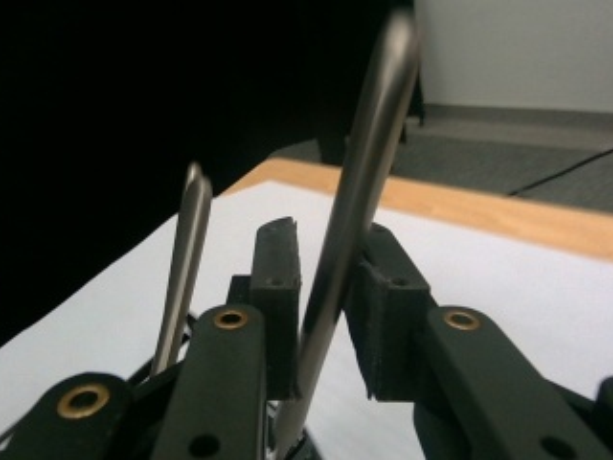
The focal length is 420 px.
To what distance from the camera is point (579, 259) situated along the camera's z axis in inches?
12.54

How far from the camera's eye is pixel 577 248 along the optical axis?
1.156 feet

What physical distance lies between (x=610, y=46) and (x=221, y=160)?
4.391ft

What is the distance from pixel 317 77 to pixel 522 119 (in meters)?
0.858

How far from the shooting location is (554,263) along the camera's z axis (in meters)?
0.322

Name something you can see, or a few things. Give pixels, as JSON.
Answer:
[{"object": "handle", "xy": [349, 230]}]

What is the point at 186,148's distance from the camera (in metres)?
1.358

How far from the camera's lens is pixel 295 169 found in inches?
22.95

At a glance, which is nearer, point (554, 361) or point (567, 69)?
point (554, 361)

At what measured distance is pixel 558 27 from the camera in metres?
1.444

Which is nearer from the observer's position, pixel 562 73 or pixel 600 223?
pixel 600 223

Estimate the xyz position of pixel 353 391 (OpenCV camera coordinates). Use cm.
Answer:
(3.1, 10.9, 28.3)

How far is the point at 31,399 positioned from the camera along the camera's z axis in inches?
13.89

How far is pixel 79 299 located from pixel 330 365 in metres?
0.312

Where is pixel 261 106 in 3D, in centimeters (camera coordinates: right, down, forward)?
(-16.9, -46.1, 154.4)

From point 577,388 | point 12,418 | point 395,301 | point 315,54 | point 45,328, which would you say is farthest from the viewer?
point 315,54

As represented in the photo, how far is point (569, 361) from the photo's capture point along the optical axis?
0.261 metres

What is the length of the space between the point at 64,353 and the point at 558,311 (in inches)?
16.64
